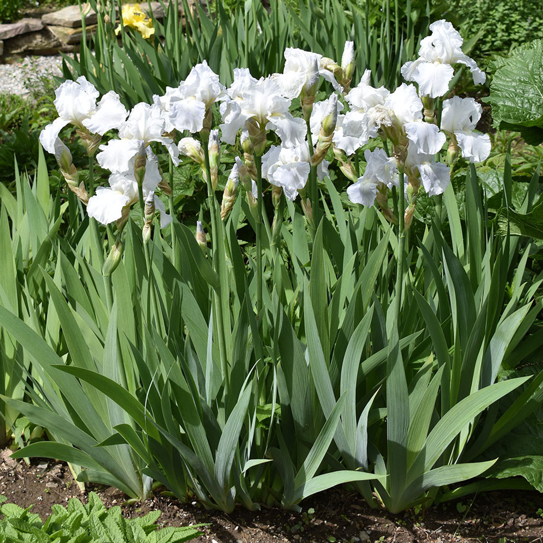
Input: Could you tell me the width of the white iris flower at [259, 110]?
Options: 0.15 m | 0.47 m | 0.26 m | 0.85 m
Output: 0.15 m
Input: What's the spatial distance between the white iris flower at [259, 110] and the green stem at [217, 269]?
Options: 0.63 m | 0.32 m
Output: 0.32 m
Input: check: width of the ruffled white petal at [76, 100] < 0.12 m?
Options: No | Yes
Output: Yes
Input: How about the broad green leaf at [458, 423], does it exceed 0.054 m across?
Options: Yes | No
Output: No
Input: From this vantage point, how far off is the broad green leaf at [458, 423]?
Options: 3.29 m | 0.77 m | 6.82 m | 1.59 m
Output: 1.59 m
